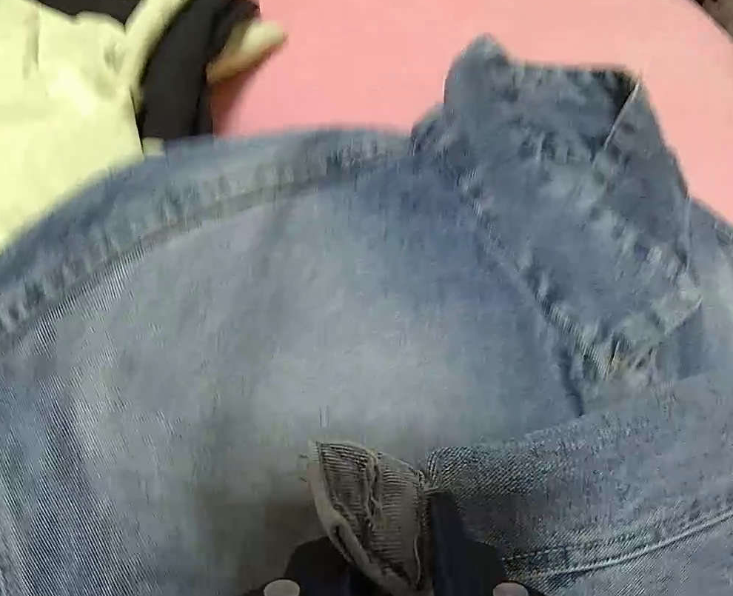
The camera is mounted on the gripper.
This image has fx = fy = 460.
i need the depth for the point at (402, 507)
Roughly 9.8 cm from the viewpoint.

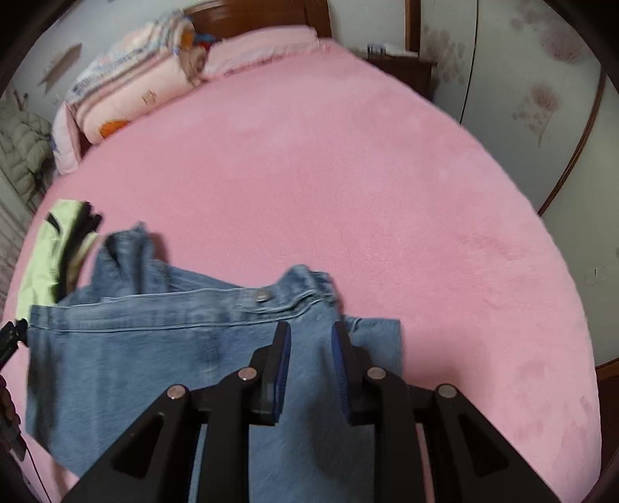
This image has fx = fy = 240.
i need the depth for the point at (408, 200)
Roughly 25.3 cm from the viewpoint.

